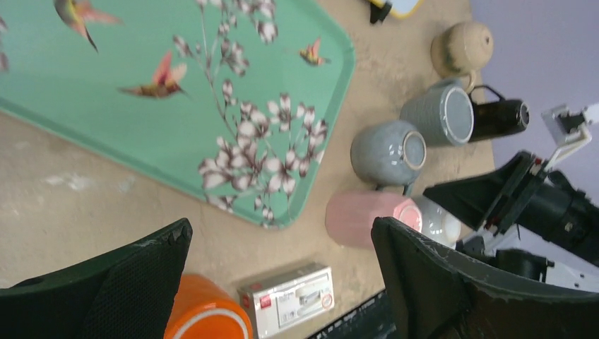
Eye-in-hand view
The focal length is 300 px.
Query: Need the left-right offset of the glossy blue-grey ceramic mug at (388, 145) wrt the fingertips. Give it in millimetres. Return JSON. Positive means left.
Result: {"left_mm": -120}
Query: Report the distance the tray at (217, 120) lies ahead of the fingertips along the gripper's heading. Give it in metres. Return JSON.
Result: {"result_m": 0.192}
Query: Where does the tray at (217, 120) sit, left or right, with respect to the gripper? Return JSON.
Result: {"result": "left"}
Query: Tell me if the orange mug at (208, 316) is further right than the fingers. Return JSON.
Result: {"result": false}
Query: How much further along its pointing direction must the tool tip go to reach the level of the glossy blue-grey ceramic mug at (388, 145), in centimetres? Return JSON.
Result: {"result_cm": 21.7}
